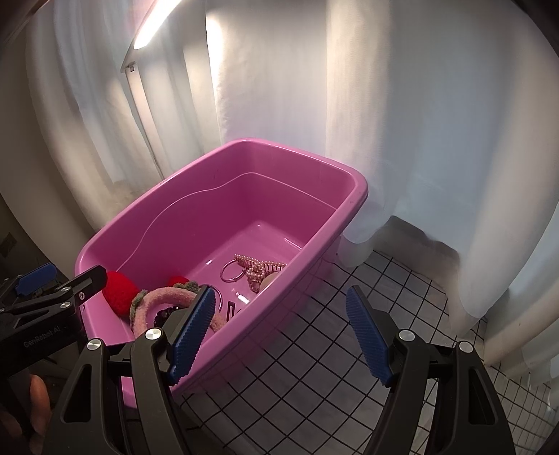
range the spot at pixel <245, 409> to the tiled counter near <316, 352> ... 5.4in
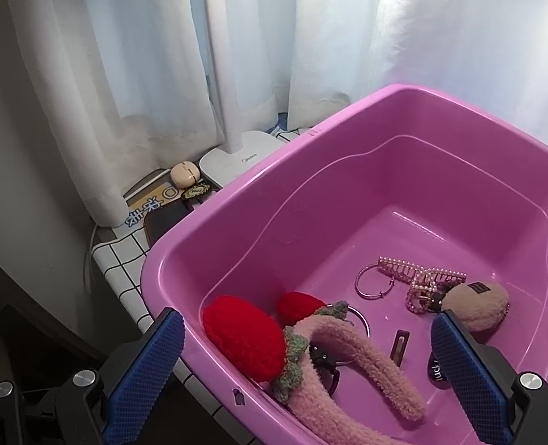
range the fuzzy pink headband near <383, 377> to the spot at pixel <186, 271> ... 8.4in
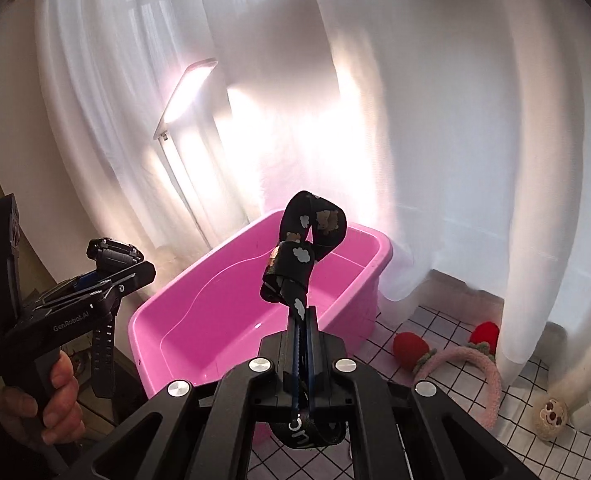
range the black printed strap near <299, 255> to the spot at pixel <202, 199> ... 21.6in
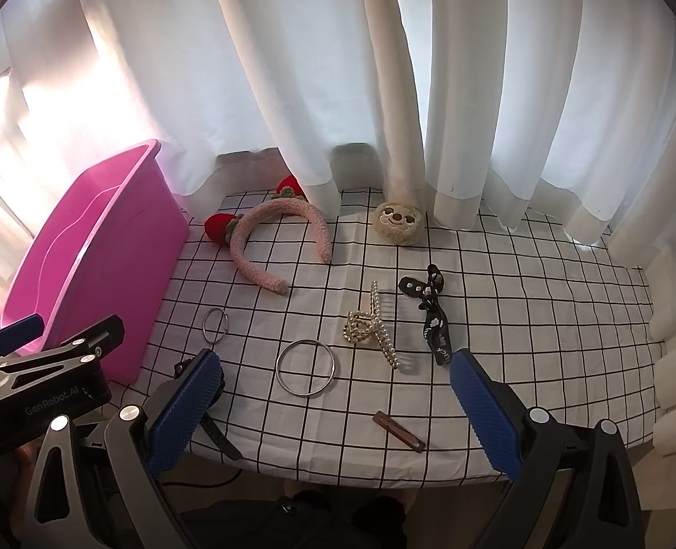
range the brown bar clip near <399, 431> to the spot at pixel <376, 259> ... 9.1in
